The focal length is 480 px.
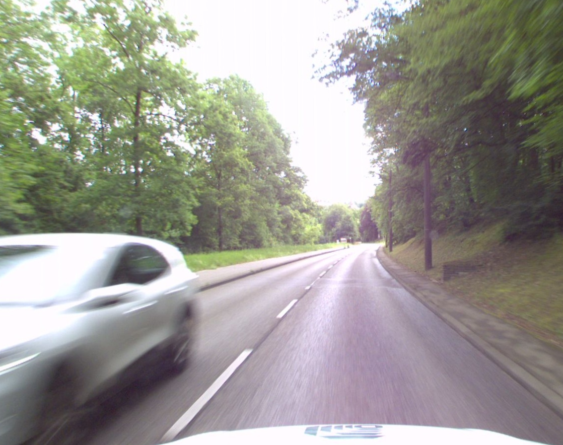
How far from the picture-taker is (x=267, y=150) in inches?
2368

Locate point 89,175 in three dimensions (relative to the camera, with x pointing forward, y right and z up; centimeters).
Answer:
(3315, -1226, 295)

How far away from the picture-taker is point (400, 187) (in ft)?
99.6

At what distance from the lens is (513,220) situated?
43.8 feet

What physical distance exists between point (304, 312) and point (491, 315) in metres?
3.92

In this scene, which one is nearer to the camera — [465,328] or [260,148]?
[465,328]

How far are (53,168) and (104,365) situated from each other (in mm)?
30387

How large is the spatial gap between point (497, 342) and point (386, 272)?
16.8 m

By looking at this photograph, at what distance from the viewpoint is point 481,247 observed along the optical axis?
705 inches

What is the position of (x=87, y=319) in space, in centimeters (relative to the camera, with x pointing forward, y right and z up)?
(413, -157, -79)

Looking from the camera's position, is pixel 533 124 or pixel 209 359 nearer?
pixel 209 359

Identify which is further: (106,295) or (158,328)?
(158,328)

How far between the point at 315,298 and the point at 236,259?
67.7 feet

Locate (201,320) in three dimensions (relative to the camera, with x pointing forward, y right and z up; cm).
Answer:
(672, -106, -133)

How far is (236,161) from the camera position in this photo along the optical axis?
45.1 meters

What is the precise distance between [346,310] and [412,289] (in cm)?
398

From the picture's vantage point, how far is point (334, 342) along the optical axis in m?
7.22

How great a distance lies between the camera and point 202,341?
6.69m

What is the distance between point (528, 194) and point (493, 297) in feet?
21.3

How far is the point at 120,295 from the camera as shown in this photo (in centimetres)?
464

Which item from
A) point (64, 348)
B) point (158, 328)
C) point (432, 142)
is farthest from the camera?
point (432, 142)

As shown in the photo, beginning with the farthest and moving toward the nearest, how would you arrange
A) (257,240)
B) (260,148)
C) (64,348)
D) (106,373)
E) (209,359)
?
1. (257,240)
2. (260,148)
3. (209,359)
4. (106,373)
5. (64,348)

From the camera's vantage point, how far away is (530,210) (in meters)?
12.5
